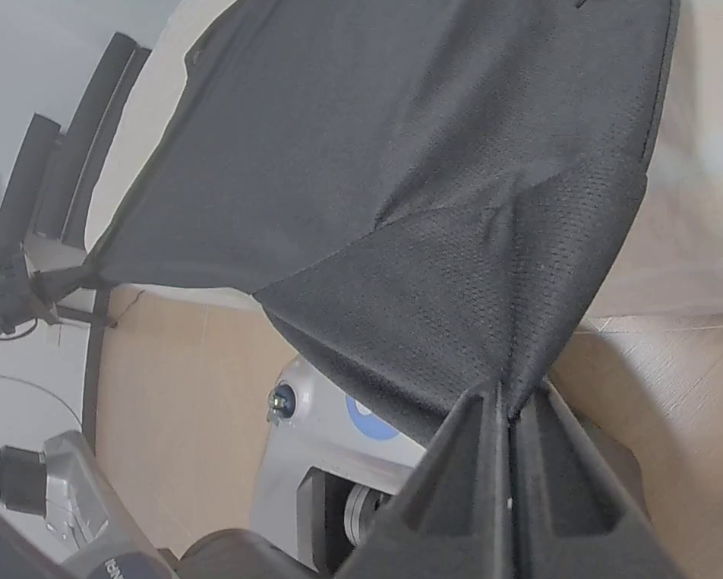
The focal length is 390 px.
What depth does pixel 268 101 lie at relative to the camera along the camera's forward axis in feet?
1.098

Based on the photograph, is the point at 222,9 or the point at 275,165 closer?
the point at 275,165

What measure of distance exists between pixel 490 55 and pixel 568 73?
45mm

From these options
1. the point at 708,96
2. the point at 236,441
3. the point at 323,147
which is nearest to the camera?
the point at 708,96

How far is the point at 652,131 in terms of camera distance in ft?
0.345

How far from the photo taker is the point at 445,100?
182 millimetres

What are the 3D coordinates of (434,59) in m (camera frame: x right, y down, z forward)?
(0.034, -0.124, 0.190)

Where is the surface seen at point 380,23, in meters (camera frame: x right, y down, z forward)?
(0.003, -0.183, 0.241)

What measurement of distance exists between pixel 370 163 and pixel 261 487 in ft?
1.752

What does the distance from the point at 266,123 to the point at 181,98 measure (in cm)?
28.8

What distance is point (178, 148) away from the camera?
18.76 inches

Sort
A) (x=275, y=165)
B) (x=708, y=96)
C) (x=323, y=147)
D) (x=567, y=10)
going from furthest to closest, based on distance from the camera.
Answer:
(x=275, y=165) → (x=323, y=147) → (x=567, y=10) → (x=708, y=96)

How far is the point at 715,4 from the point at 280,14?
412 mm

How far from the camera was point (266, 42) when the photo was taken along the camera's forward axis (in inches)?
14.78

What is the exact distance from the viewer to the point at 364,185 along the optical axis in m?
0.224

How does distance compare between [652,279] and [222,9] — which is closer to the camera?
[652,279]

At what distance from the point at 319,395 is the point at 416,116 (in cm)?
36.2

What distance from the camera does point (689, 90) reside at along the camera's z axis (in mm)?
99

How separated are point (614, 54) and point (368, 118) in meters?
0.151

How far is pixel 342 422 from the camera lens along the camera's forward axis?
46.0cm

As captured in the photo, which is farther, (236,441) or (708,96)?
(236,441)

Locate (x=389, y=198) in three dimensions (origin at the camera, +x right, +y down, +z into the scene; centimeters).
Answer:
(1.4, -4.6, 20.3)

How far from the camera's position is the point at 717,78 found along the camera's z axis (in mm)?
91
